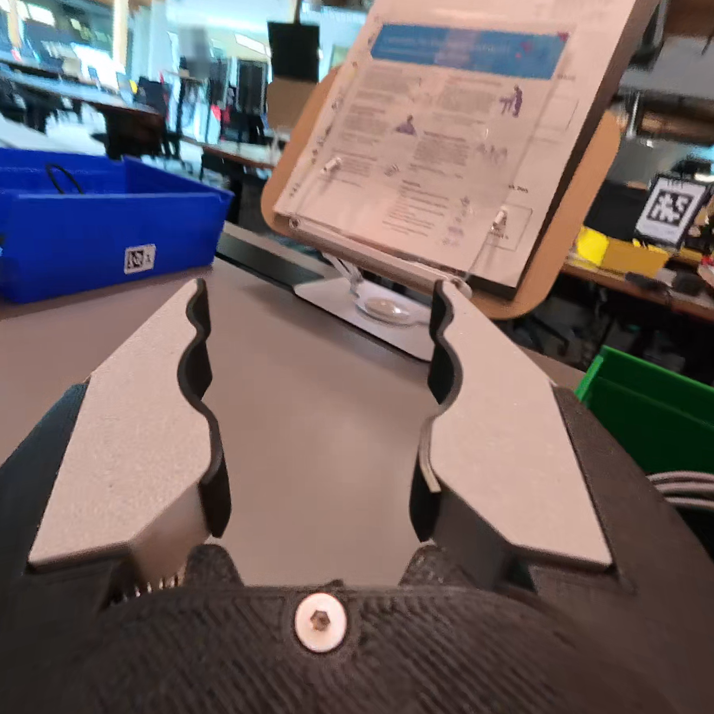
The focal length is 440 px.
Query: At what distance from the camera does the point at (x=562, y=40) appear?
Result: 44 centimeters
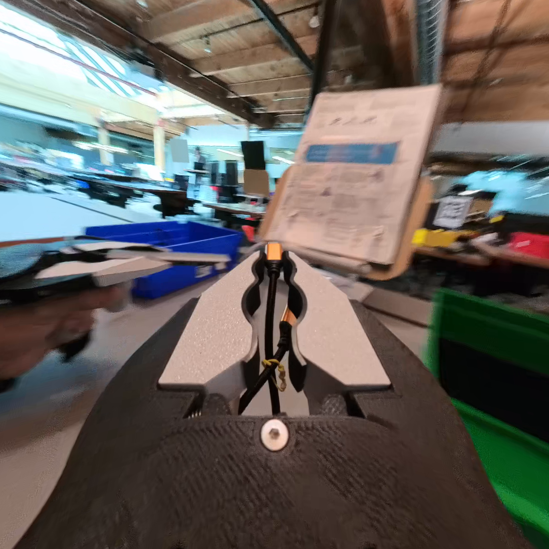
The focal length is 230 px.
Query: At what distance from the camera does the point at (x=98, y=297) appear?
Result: 23 centimeters
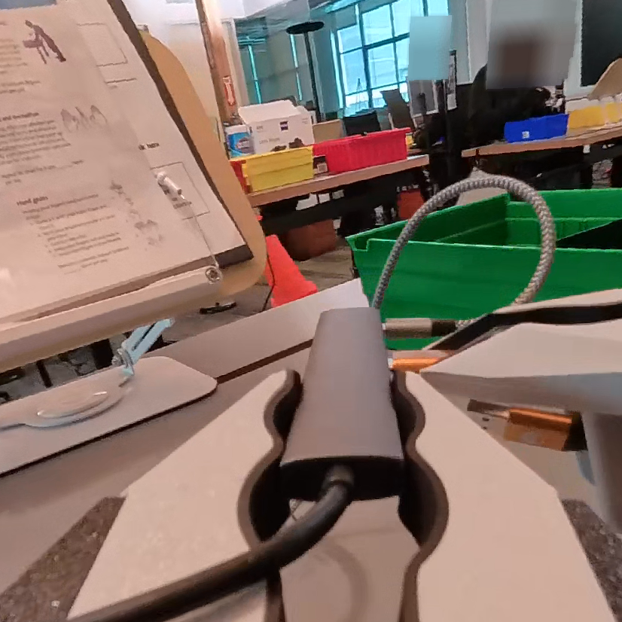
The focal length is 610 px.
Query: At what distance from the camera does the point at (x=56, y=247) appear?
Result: 45 centimeters
